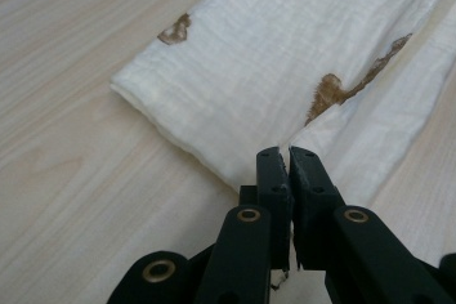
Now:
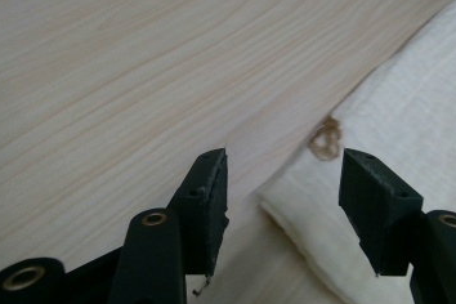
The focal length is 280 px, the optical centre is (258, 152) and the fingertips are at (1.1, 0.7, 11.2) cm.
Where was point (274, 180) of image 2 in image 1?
[122, 65]
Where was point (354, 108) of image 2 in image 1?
[206, 2]
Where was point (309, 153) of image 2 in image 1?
[158, 41]
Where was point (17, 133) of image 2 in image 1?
out of view
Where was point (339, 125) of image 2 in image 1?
[189, 16]
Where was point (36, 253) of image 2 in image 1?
out of view
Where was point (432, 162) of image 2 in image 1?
[277, 41]
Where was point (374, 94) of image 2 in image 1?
out of view
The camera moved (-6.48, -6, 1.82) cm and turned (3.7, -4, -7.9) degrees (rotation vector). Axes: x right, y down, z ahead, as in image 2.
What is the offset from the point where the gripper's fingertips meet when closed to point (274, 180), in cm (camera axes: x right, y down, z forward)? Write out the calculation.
Match in image 1: (122, 65)
Lens distortion: small
With the camera's turn undone = (122, 65) rotated by (-3.7, 4, 7.9) degrees = (159, 71)
Shift in x = 159 - 274 = -115 px
Pixels from centre = 159 - 258 = -99 px
Depth = (focal length * move right - pixels from centre * move ahead) / shift = (280 * (-6.48) - (-99) * 1.82) / (-115) = (-1814.4 - (-180.18)) / (-115) = -1634.22 / (-115) = 14.2 cm
Right of the camera = (x - centre x) * depth / focal length = (274 - 258) * 14.2 / 280 = 0.8 cm
Down from the camera = (y - centre y) * depth / focal length = (180 - 152) * 14.2 / 280 = 1.4 cm
Offset = (right, down, depth) - fingertips = (0.8, 1.4, 14.2) - (1.1, 0.7, 11.2) = (-0.3, 0.7, 3.0) cm
Between the fingers? no
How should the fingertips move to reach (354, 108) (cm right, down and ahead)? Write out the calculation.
Match in image 1: (206, 2)
Lens distortion: small
With the camera's turn undone = (206, 2) rotated by (-3.7, 4, 7.9) degrees = (246, 21)
Shift in x = 246 - 354 = -108 px
Pixels from centre = 246 - 258 = -12 px
Depth = (focal length * move right - pixels from centre * move ahead) / shift = (280 * (-6.48) - (-12) * 1.82) / (-108) = (-1814.4 - (-21.84)) / (-108) = -1792.56 / (-108) = 16.6 cm
Right of the camera = (x - centre x) * depth / focal length = (354 - 258) * 16.6 / 280 = 5.7 cm
Down from the camera = (y - centre y) * depth / focal length = (108 - 152) * 16.6 / 280 = -2.6 cm
Offset = (right, down, depth) - fingertips = (5.7, -2.6, 16.6) - (1.1, 0.7, 11.2) = (4.6, -3.3, 5.4) cm
Between the fingers? no
